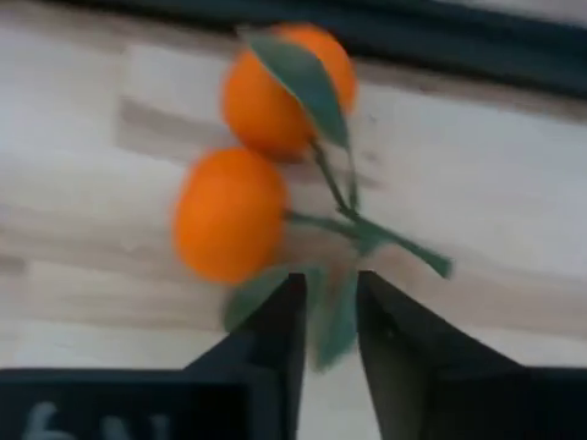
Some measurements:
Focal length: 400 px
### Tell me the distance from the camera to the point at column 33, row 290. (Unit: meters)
0.151 m.

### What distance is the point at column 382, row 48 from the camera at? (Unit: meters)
0.149 m.

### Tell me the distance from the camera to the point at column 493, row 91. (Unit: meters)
0.156 m.

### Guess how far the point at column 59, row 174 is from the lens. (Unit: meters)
0.150 m.

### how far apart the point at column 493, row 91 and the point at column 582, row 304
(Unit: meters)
0.095 m.

